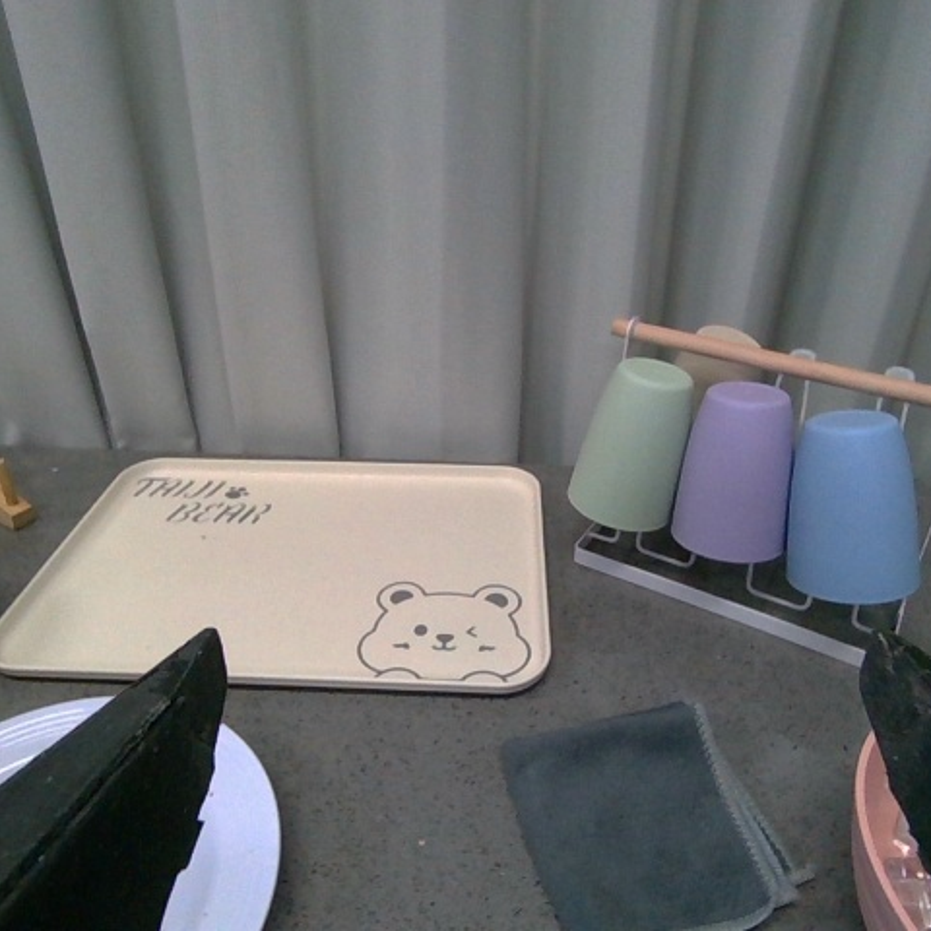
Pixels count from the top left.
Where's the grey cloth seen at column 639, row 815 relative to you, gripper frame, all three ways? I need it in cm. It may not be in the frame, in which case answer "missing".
8.2 right, 28.3 down and 18.1 forward

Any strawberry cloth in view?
No

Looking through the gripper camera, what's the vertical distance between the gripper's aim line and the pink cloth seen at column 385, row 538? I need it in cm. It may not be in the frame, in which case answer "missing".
missing

